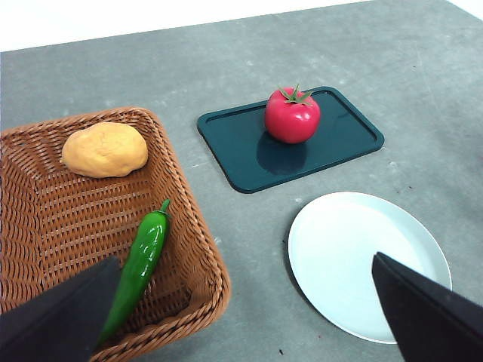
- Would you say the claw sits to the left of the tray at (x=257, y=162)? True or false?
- True
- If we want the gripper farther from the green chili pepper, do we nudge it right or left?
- Right
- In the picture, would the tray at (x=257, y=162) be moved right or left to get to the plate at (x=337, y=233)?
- Right
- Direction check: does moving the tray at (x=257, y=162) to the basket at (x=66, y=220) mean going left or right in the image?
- Left
